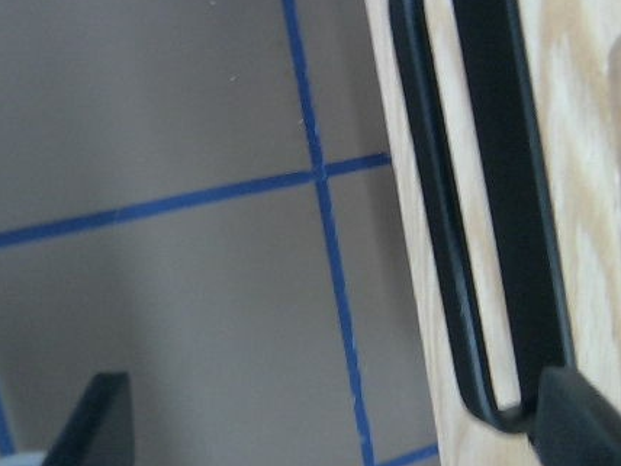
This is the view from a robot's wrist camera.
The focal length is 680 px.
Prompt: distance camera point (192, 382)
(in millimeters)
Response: 448 millimetres

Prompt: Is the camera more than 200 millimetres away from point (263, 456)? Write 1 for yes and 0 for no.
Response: 1

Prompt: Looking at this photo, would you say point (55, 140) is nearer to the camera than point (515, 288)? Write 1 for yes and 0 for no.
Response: 0

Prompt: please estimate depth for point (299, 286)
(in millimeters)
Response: 467 millimetres

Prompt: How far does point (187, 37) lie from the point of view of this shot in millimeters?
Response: 417 millimetres

